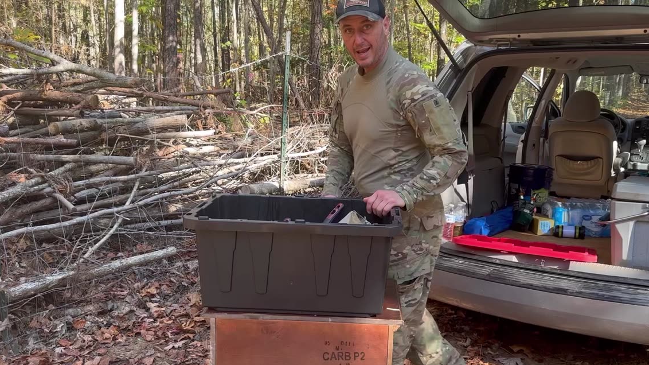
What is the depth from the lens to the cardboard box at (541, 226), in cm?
473.8
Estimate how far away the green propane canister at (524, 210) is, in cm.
485.5
